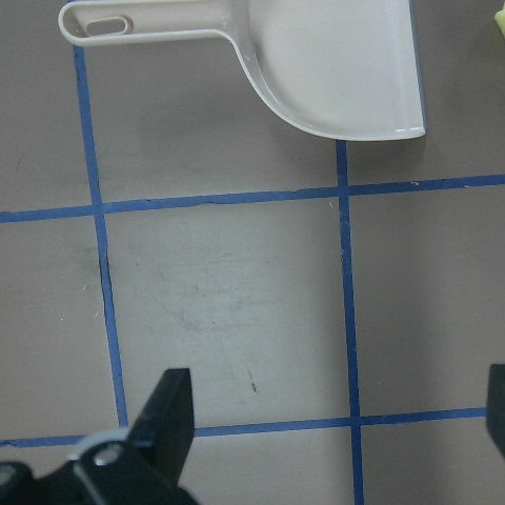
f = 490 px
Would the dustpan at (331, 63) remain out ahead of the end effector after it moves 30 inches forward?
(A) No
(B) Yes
(A) No

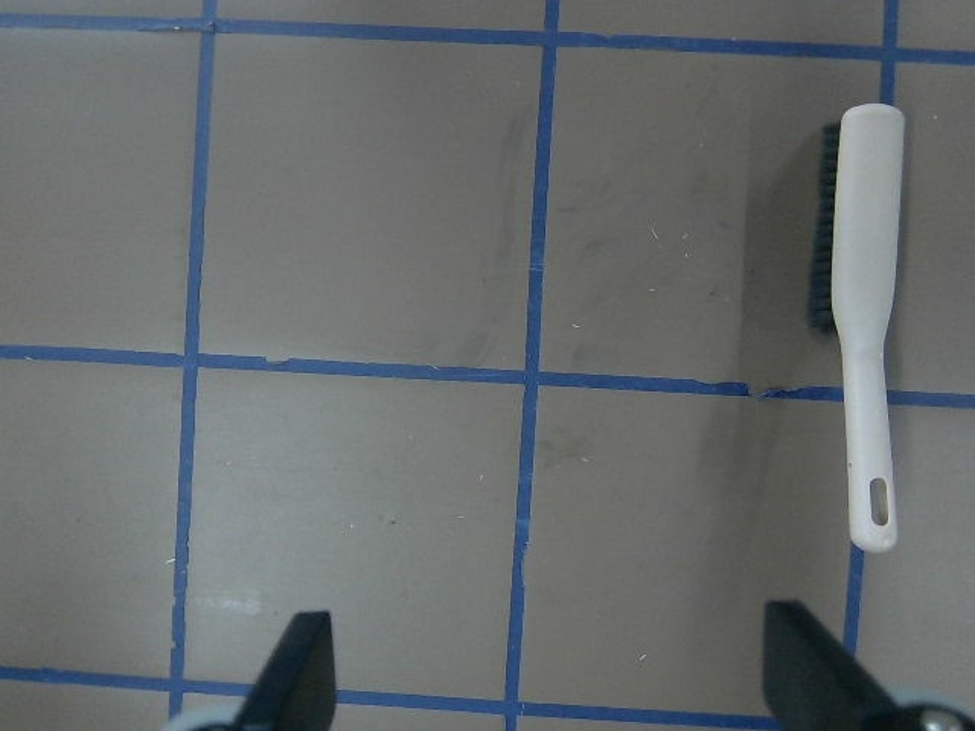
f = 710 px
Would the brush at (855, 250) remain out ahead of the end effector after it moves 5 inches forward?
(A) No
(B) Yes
(B) Yes

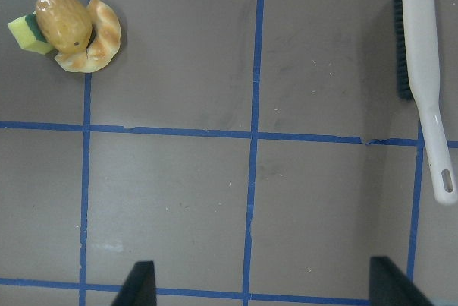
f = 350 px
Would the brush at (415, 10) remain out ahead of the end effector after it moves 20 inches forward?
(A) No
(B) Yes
(A) No

